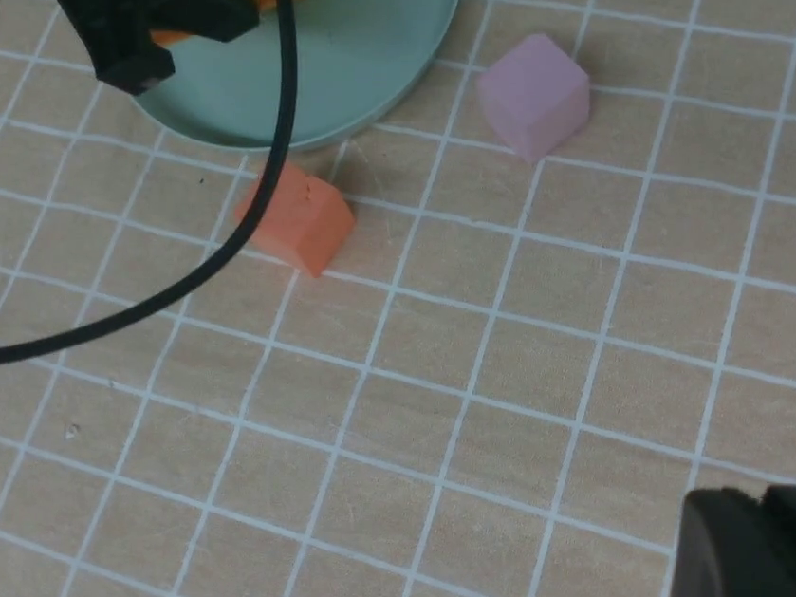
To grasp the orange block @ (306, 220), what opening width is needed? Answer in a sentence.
For the orange block @ (306, 220), the width is 3.9 cm.

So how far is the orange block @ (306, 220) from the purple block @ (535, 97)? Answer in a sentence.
The distance separating the orange block @ (306, 220) and the purple block @ (535, 97) is roughly 11.2 cm.

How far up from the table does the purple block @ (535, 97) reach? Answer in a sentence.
The purple block @ (535, 97) stands 3.5 cm high.

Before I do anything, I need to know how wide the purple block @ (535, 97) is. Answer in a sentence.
The purple block @ (535, 97) is approximately 4.5 cm in width.

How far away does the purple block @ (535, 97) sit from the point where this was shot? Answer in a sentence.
The image puts the purple block @ (535, 97) at a depth of 37.0 cm.

